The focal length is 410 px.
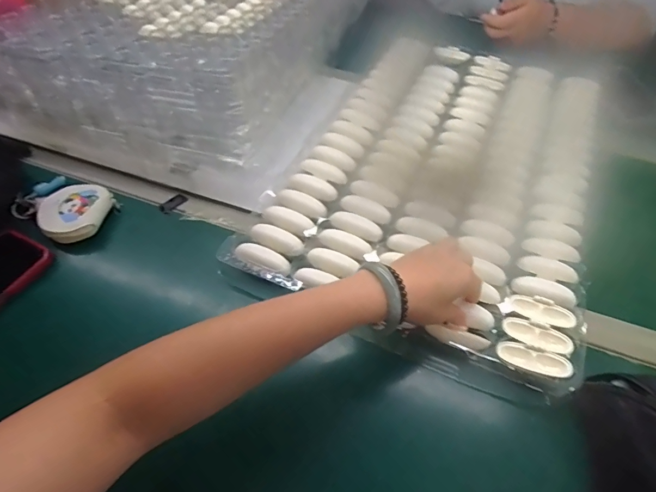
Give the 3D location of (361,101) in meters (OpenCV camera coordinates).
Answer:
(0.058, -0.238, 0.673)

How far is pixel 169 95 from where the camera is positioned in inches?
18.96

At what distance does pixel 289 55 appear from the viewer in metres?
0.52

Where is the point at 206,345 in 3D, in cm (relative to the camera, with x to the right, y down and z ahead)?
(-8.9, 7.4, 31.3)

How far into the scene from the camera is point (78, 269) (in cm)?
52.4

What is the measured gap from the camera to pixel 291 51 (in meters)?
0.52

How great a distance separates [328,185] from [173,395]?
31.0cm

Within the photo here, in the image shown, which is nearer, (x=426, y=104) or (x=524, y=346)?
(x=524, y=346)

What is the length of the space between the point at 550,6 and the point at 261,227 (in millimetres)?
652

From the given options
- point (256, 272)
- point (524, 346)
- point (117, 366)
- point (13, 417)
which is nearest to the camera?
point (13, 417)

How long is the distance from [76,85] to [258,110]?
0.722 feet

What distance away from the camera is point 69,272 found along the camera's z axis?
52.0 centimetres

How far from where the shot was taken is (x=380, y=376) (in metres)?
0.43

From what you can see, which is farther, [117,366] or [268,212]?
[268,212]

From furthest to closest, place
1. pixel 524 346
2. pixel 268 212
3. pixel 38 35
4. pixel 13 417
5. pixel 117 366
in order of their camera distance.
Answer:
pixel 38 35
pixel 268 212
pixel 524 346
pixel 117 366
pixel 13 417

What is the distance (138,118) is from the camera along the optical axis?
1.644ft

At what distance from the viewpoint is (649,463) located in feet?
1.00

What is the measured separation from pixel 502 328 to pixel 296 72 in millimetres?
407

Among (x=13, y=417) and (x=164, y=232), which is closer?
(x=13, y=417)

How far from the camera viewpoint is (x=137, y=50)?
483 millimetres

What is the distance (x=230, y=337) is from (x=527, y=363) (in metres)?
0.28

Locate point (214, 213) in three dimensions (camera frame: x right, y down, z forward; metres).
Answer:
(-0.144, -0.042, 0.542)

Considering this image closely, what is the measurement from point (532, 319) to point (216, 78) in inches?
16.37
